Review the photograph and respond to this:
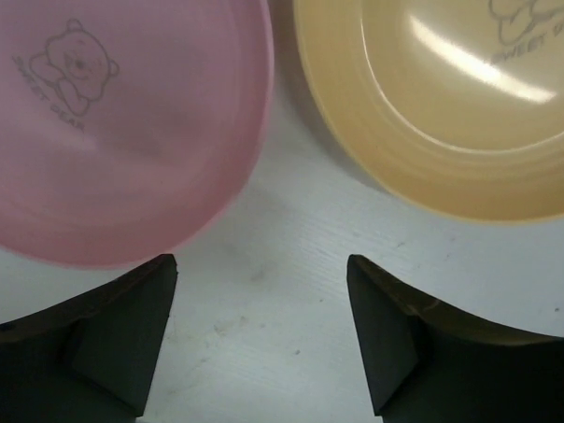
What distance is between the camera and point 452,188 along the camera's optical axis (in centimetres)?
18.2

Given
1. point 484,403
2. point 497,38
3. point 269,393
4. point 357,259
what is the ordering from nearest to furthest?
point 484,403 → point 357,259 → point 497,38 → point 269,393

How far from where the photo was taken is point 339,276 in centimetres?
21.6

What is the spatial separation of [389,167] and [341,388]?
0.164 m

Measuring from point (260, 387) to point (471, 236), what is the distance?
0.172 m

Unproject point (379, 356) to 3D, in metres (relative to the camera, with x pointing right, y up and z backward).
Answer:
(0.029, -0.043, -0.108)

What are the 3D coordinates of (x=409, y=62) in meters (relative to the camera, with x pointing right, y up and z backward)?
(0.059, 0.069, -0.170)

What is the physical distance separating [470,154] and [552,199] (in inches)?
1.72

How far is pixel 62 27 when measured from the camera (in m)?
0.171

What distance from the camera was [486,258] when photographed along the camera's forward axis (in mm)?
207

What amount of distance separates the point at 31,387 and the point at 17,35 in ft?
0.589

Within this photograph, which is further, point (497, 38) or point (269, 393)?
point (269, 393)

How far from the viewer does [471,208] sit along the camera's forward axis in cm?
17.9

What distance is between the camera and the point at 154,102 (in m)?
0.182

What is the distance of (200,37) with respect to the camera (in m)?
0.170

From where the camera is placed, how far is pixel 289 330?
23.3 centimetres

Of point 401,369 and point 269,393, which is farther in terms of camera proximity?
point 269,393

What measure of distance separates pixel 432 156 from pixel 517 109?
0.144 ft

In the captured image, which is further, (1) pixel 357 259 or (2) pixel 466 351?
(1) pixel 357 259

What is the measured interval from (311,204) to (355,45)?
81mm

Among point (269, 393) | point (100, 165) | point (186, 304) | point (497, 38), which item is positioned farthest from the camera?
point (269, 393)

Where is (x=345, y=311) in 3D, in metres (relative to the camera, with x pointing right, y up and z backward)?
(0.039, -0.062, -0.225)

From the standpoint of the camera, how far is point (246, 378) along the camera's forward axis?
25.1cm
